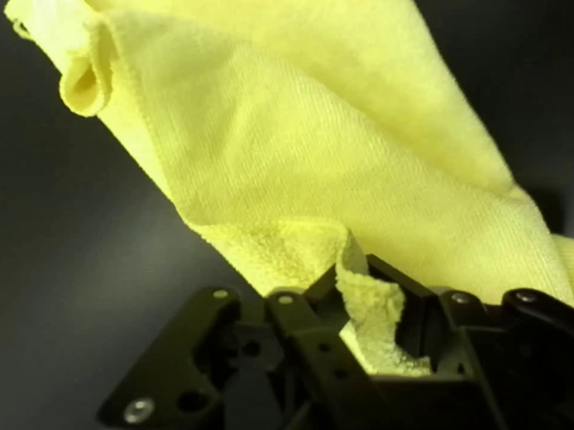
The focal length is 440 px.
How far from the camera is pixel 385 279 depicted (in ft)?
0.501

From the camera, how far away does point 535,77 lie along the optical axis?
0.197 m

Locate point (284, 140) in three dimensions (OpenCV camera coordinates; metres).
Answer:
(-0.001, -0.031, 0.183)

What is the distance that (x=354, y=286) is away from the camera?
0.138 metres

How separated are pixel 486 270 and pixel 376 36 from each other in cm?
11.3

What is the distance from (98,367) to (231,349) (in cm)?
27.2

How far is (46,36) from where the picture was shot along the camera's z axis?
0.795ft

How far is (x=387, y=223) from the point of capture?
18.7 centimetres

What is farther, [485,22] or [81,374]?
[81,374]

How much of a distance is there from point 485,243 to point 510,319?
70 mm

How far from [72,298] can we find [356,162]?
0.243m

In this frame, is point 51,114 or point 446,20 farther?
point 51,114

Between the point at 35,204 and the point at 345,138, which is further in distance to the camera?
the point at 35,204

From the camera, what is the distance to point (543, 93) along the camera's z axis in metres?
0.198

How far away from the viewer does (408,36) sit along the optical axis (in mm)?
194

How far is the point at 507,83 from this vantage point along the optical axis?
20.1 centimetres

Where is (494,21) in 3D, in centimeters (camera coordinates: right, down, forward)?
(9.0, -8.5, 19.5)

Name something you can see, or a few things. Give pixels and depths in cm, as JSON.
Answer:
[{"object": "cloth", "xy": [280, 143], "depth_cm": 18.4}]
